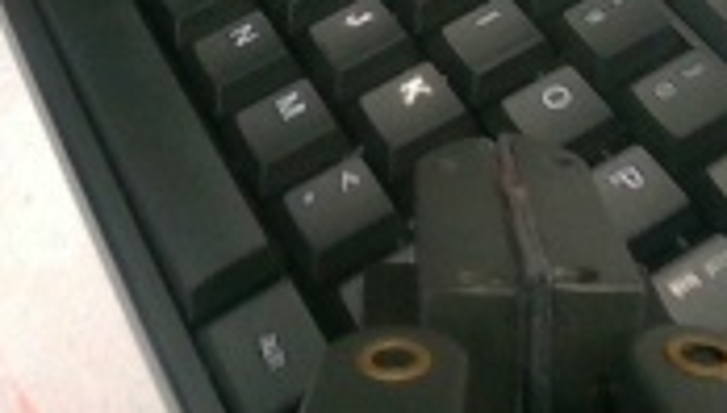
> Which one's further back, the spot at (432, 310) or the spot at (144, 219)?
the spot at (144, 219)
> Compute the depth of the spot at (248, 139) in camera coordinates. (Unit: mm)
151 millimetres
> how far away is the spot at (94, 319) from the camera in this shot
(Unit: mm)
162 millimetres
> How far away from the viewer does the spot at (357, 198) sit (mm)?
143 millimetres
